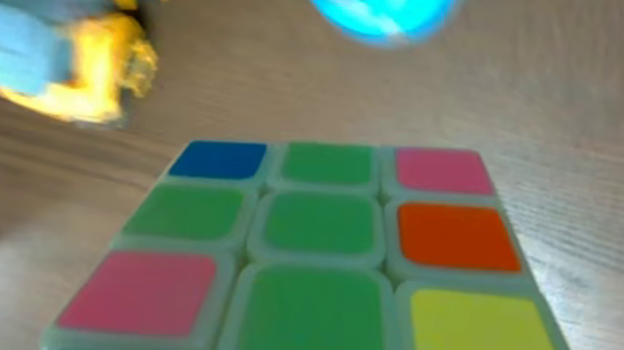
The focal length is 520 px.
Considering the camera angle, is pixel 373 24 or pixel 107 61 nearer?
pixel 373 24

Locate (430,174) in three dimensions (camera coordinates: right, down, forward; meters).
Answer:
(0.020, 0.000, 0.089)

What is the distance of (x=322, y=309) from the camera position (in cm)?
6.1

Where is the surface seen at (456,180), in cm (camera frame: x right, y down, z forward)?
(2.4, 0.1, 8.7)

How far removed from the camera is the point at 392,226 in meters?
0.076

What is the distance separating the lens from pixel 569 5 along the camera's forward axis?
0.207m

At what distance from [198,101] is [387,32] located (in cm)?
10.1

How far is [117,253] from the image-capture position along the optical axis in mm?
67

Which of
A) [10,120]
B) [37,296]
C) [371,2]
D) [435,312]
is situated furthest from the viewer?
[37,296]

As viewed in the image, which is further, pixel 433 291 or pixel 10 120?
pixel 10 120

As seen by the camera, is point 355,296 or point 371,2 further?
point 371,2

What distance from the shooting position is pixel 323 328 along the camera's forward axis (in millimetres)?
58

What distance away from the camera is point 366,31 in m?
0.173

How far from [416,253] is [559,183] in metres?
0.193

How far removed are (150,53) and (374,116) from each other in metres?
0.105

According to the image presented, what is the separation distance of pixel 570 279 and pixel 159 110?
21.3cm

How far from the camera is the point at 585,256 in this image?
0.251 metres

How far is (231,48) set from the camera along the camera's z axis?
224 mm

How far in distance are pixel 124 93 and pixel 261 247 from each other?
166 mm

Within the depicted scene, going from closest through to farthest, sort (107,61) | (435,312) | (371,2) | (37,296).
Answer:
(435,312) < (371,2) < (107,61) < (37,296)

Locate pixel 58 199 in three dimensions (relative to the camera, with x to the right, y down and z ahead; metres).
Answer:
(-0.133, 0.013, 0.263)

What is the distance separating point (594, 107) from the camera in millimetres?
222
